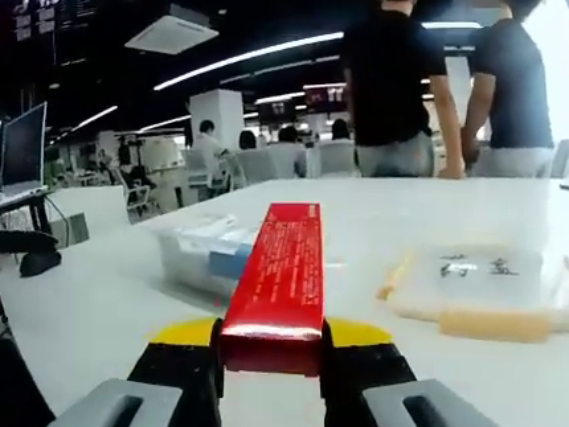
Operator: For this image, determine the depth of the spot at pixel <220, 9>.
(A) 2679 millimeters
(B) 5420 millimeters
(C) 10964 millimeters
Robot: A
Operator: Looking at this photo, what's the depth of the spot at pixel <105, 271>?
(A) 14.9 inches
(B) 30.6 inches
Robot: A
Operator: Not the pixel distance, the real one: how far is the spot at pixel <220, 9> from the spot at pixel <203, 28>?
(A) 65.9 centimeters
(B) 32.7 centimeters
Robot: B
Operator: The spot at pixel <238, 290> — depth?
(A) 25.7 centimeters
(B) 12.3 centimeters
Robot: B
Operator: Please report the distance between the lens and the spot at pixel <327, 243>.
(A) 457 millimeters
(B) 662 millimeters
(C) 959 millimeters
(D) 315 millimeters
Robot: A
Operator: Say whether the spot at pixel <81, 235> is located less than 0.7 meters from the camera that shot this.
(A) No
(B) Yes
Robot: A
